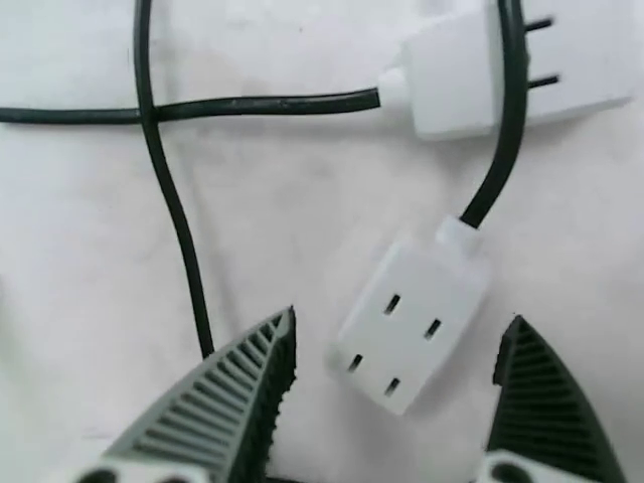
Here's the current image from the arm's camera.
Kindly provide the distance between point (537, 125) and the white outlet socket at pixel (403, 327).
(A) 4.7 inches
(B) 1.4 inches
(C) 2.5 inches
(D) 8.6 inches
=> C
Depth-wise, the loose white two-prong plug at pixel (454, 81) or the white outlet socket at pixel (403, 327): which comes first?
(A) the white outlet socket
(B) the loose white two-prong plug
=> B
Camera-to-point (453, 330) range?
(A) 8.9 inches
(B) 15.5 inches
(C) 5.1 inches
(D) 2.9 inches
=> C
Estimate the distance that separates point (74, 323) and the loose white two-prong plug at pixel (454, 81).
(A) 5.3 inches
(B) 3.5 inches
=> A
Between point (554, 332) and point (581, 449), which is further from where the shot was taken?
(A) point (581, 449)
(B) point (554, 332)
=> B
Please tell me whether point (109, 29) or point (74, 323) is farther from the camera.
(A) point (109, 29)
(B) point (74, 323)
=> B
Please report the distance between the lens and point (463, 285).
(A) 4.9 inches
(B) 2.3 inches
=> A
